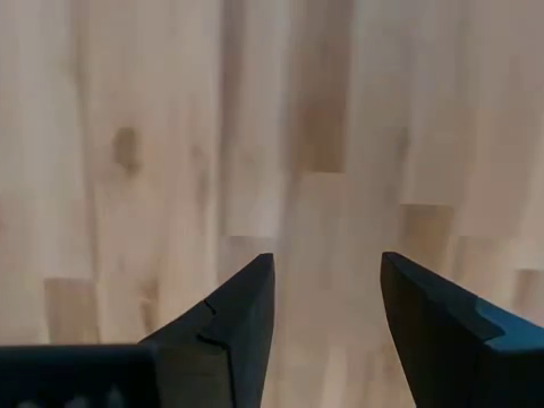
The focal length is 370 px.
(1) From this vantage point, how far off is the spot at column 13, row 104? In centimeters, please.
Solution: 26.2 cm from the camera.
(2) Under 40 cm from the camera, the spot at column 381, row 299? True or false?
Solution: True.
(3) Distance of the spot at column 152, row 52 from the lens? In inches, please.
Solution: 9.7 in, roughly.
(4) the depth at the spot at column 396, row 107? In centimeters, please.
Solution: Estimated at 24.1 cm.
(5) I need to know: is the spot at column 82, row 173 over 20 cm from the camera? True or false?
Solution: True.
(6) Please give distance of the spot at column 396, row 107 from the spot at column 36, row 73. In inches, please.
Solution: My estimate is 9.5 in.
